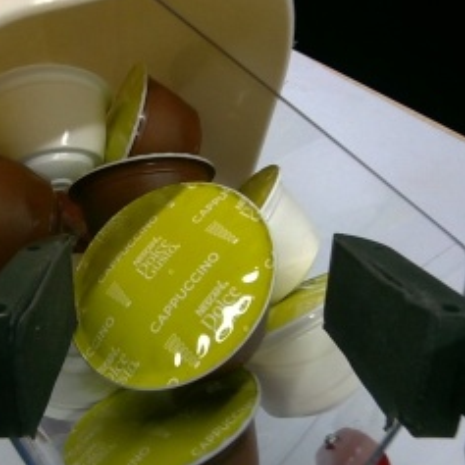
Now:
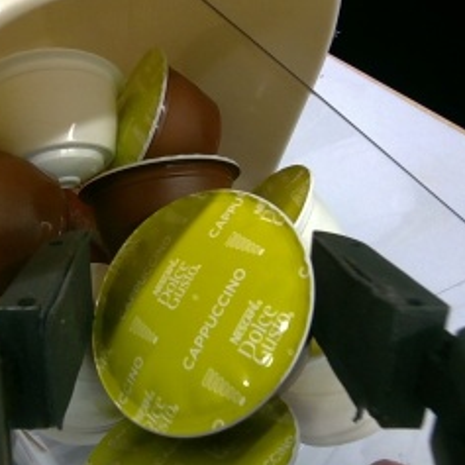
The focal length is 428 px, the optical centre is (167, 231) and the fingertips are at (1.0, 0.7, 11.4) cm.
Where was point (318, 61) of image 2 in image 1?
[282, 69]
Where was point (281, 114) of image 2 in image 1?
[256, 119]
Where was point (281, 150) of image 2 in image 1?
[257, 152]
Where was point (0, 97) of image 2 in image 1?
[0, 108]
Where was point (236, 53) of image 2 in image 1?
[212, 65]
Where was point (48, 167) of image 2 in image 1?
[41, 170]
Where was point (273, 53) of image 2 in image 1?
[244, 64]
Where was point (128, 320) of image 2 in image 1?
[106, 284]
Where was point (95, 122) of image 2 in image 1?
[84, 129]
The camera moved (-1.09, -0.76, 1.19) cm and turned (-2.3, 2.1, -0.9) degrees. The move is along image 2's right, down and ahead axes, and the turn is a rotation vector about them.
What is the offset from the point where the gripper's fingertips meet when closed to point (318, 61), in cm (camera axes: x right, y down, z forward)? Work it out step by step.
Same point in image 1: (282, 69)
Lens distortion: small
With the camera's turn undone = (282, 69) rotated by (2.3, -2.1, 0.9) degrees = (270, 52)
Shift in x = 270 - 318 = -48 px
Pixels from centre = 270 - 167 = 103 px
Depth = (focal length * move right - pixels from centre * move ahead) / shift = (428 * (-1.09) - 103 * 1.19) / (-48) = (-466.52 - 122.57) / (-48) = -589.09 / (-48) = 12.3 cm
Right of the camera = (x - centre x) * depth / focal length = (318 - 167) * 12.3 / 428 = 4.3 cm
Down from the camera = (y - centre y) * depth / focal length = (61 - 231) * 12.3 / 428 = -4.9 cm
Offset = (right, down, depth) - fingertips = (4.3, -4.9, 12.3) - (1.0, 0.7, 11.4) = (3.3, -5.6, 0.9) cm
Between the fingers? no
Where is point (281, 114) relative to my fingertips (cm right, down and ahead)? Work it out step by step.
Same point in image 1: (256, 119)
Lens distortion: small
With the camera's turn undone = (256, 119) rotated by (2.3, -2.1, 0.9) degrees = (243, 103)
Shift in x = 243 - 281 = -38 px
Pixels from centre = 243 - 167 = 76 px
Depth = (focal length * move right - pixels from centre * move ahead) / shift = (428 * (-1.09) - 76 * 1.19) / (-38) = (-466.52 - 90.44) / (-38) = -556.96 / (-38) = 14.7 cm
Right of the camera = (x - centre x) * depth / focal length = (281 - 167) * 14.7 / 428 = 3.9 cm
Down from the camera = (y - centre y) * depth / focal length = (114 - 231) * 14.7 / 428 = -4.0 cm
Offset = (right, down, depth) - fingertips = (3.9, -4.0, 14.7) - (1.0, 0.7, 11.4) = (2.9, -4.7, 3.3) cm
Between the fingers? no
